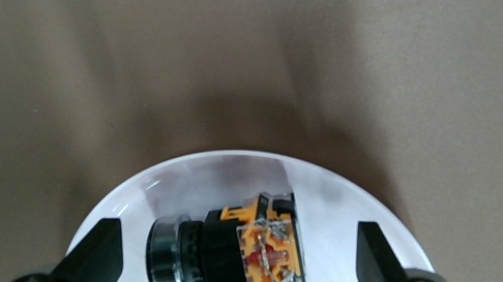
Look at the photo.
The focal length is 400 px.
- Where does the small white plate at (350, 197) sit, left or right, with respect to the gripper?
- Easy: right.
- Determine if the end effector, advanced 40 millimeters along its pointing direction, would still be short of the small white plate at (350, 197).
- nope
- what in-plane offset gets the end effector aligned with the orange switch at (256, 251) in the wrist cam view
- 5 millimeters to the right and 10 millimeters down in the gripper's frame.
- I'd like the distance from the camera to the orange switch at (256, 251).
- Its depth is about 167 millimeters.
